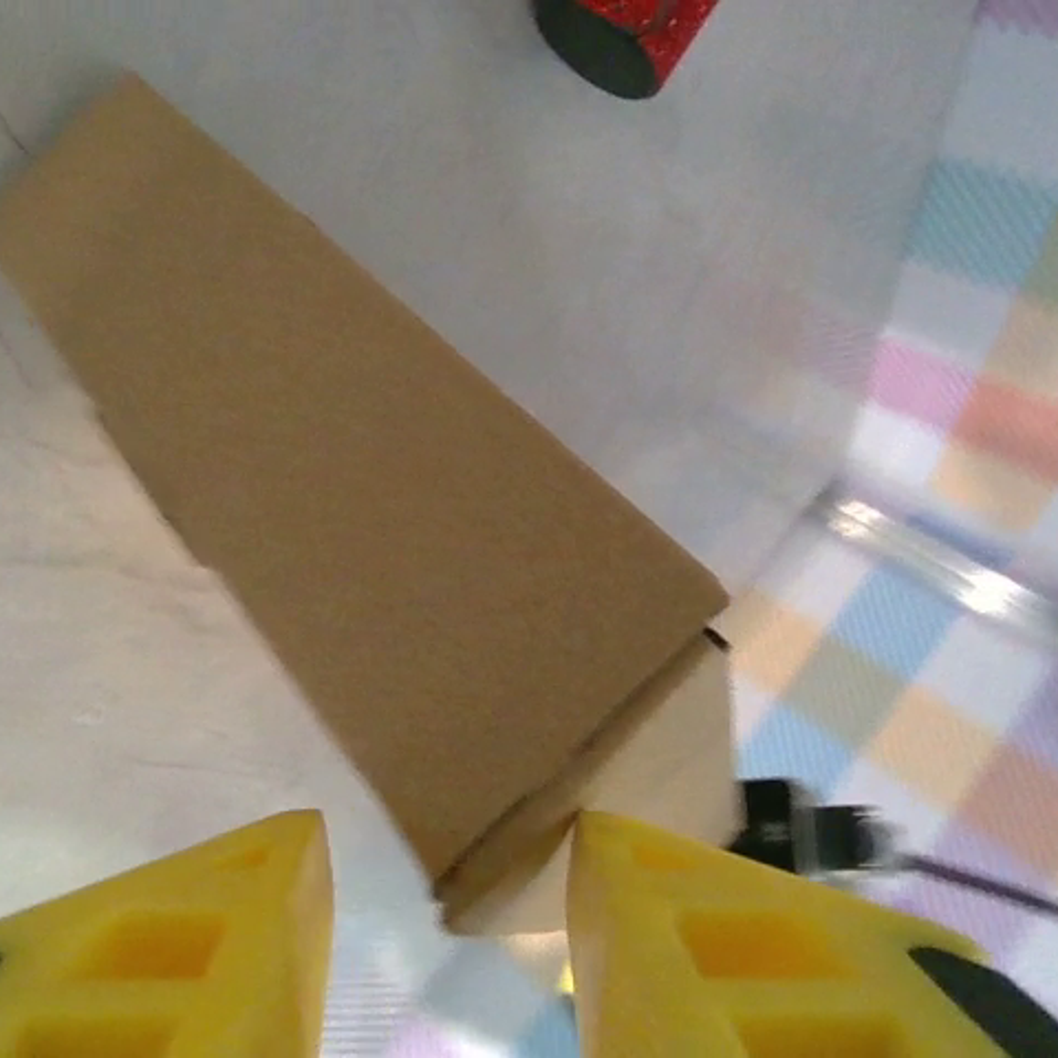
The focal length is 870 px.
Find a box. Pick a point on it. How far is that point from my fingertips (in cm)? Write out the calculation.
Where the fingertips would meet: pixel (451, 859), depth ≈ 9.3 cm
Box: pixel (483, 618), depth ≈ 9.2 cm
Forward = object depth - fingertip depth = 9.2 - 9.3 = -0.1 cm
Right of the fingertips ≈ 0.3 cm
Down from the fingertips ≈ -2.6 cm
Total distance = √(forward² + right² + down²) = √((-0.1)² + 0.3² + (-2.6)²) = 2.6 cm
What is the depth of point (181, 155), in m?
0.13
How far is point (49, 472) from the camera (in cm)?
19.1
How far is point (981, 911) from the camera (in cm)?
72.6
